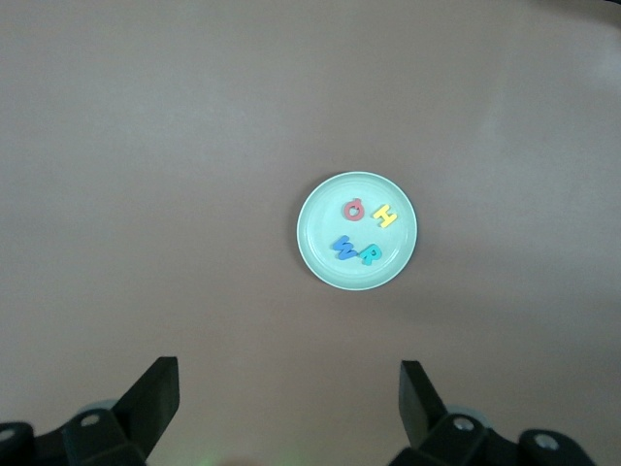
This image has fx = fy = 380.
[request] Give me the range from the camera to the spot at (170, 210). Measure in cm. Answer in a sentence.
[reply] I'd estimate 64.5 centimetres.
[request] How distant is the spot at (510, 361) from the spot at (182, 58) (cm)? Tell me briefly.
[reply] Straight line: 78.1 centimetres.
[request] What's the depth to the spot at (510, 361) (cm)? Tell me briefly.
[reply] 68.8 centimetres or so.
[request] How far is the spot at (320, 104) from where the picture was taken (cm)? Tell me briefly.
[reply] Around 61.9 centimetres.
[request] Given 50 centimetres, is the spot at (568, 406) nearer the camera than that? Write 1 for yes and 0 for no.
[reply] 0
